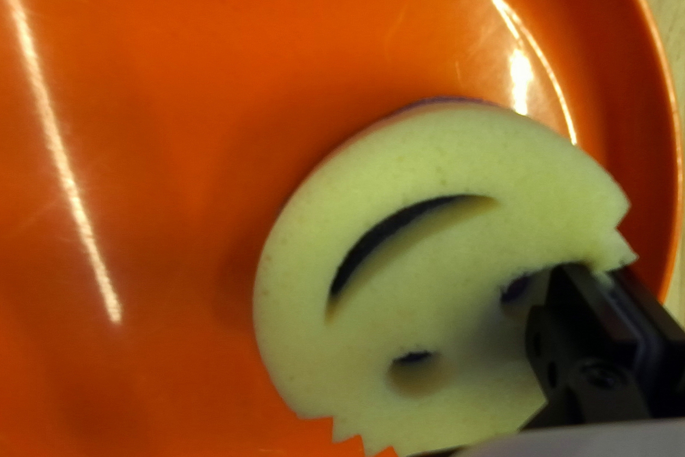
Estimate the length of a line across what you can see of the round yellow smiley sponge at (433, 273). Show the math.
Physical size ≈ 10.0 cm
Opposite edges: (333, 432), (530, 119)
Apparent size = √((530 − 333)² + (432 − 119)²) = 370 px
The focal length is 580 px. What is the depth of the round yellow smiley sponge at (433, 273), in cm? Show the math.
Depth = focal length × physical size / apparent size = 580 × 10.0 / 370 = 15.7 cm
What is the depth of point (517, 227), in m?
0.14
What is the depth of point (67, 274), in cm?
17.7
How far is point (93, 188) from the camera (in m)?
0.17
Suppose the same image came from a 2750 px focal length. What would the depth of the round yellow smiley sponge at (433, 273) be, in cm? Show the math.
Depth = focal length × physical size / apparent size = 2750 × 10.0 / 370 = 74.3 cm
